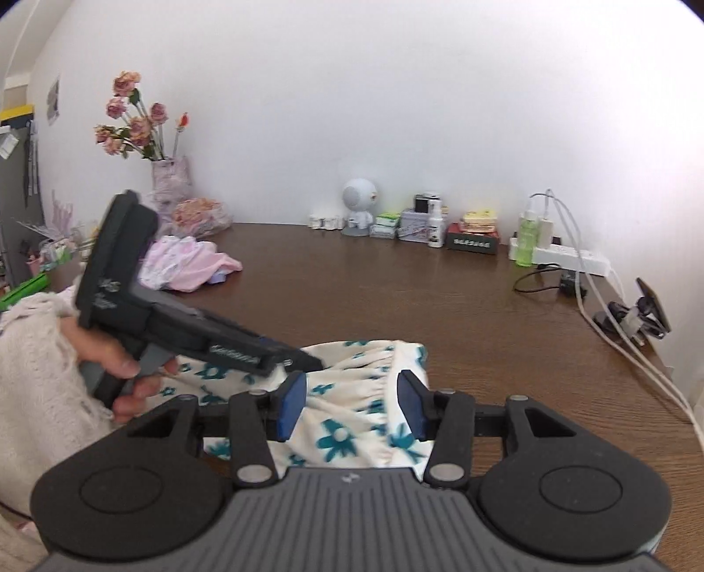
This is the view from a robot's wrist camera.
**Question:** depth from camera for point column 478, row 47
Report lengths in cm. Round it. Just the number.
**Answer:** 51

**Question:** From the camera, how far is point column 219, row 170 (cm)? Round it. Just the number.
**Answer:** 92

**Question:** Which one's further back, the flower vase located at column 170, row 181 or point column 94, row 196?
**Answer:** point column 94, row 196

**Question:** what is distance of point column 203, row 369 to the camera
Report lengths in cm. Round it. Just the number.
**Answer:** 28

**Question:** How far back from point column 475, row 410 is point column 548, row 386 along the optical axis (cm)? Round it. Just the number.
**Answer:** 18

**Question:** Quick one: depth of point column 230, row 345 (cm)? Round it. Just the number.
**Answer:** 19

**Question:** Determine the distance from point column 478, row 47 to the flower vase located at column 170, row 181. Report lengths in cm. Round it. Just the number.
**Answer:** 94

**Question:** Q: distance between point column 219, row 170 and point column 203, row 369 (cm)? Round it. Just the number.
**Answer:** 84

